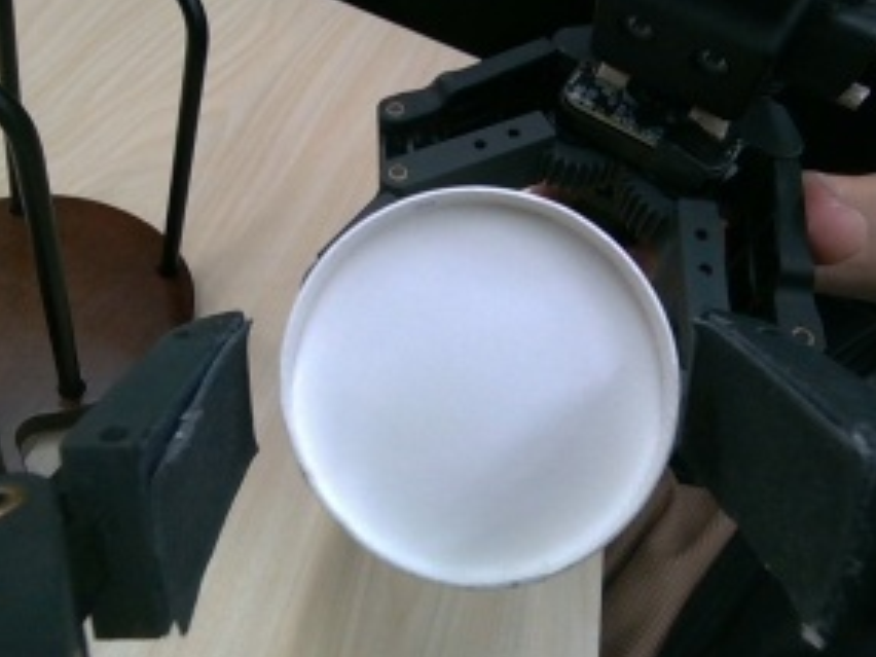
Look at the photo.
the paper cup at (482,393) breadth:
2 inches
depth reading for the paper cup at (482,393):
4 inches
